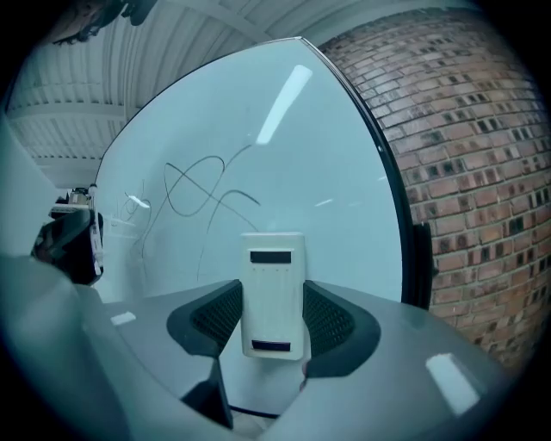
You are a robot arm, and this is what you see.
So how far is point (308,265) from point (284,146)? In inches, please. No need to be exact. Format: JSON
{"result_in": 5}
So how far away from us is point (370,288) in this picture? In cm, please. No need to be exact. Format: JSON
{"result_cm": 11}
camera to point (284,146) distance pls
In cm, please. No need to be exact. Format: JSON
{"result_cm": 14}
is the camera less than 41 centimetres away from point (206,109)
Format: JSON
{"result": true}
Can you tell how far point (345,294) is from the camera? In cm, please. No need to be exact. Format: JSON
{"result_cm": 6}
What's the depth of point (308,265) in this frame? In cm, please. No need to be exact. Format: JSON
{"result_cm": 12}
